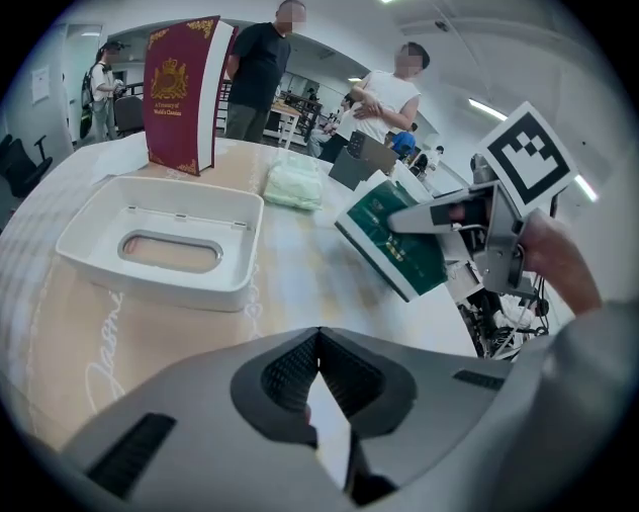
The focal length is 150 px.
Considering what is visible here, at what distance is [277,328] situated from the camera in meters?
0.148

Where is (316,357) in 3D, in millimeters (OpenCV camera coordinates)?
(-2, 73, 97)

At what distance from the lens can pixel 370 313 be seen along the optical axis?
0.207m

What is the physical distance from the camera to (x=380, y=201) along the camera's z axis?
0.173 metres

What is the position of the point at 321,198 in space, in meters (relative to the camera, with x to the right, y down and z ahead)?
(0.003, -0.106, 0.272)

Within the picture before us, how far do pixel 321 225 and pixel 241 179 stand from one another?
19.1 centimetres

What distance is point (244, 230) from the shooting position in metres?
0.192

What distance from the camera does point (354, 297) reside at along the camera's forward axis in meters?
0.212

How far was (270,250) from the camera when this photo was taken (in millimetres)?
204

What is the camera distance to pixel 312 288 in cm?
19.5

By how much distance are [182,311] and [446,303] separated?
1.615 feet

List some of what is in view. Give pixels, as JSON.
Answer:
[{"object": "holder", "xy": [162, 243]}]

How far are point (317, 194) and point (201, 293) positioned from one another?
0.769 feet

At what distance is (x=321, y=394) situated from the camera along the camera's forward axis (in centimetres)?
12.0

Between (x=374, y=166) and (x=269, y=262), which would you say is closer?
(x=269, y=262)

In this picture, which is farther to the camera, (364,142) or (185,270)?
(364,142)

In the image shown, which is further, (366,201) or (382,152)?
(382,152)

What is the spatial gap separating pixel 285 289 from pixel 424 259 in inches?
7.00
